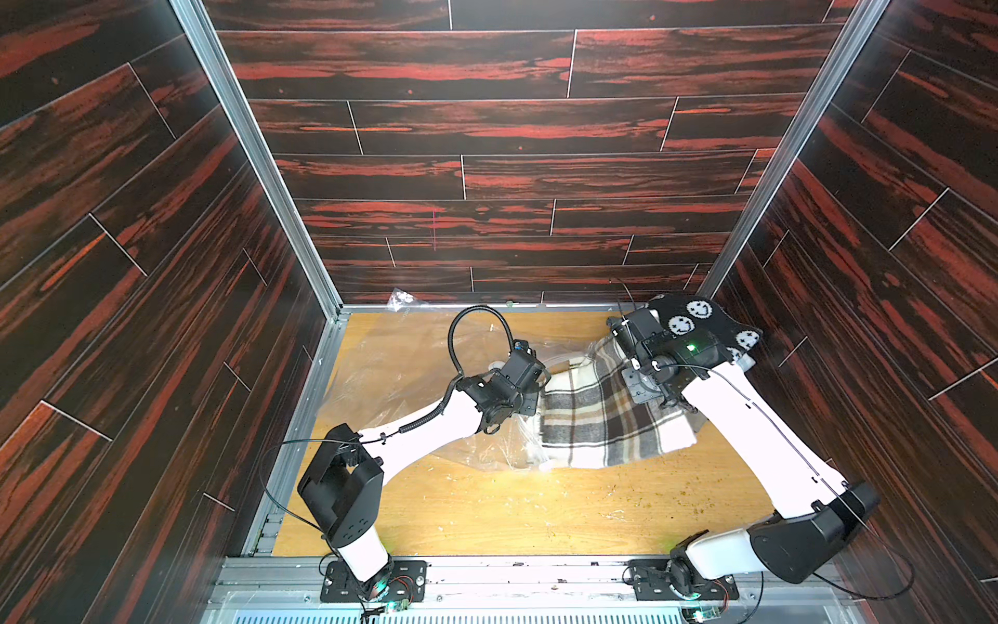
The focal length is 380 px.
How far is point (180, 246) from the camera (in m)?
0.669
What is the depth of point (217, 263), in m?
0.756
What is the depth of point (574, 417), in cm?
92.8
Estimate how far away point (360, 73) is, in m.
0.740
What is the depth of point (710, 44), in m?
0.710
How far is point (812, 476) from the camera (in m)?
0.416
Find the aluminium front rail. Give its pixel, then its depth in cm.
(457, 592), 74.4 cm
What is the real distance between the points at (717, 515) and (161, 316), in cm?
114.0
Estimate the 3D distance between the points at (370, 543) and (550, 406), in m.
0.525
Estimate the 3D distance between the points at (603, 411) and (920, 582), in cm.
56.1
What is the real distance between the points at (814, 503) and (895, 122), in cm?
67.8
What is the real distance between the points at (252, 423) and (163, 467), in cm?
23.1
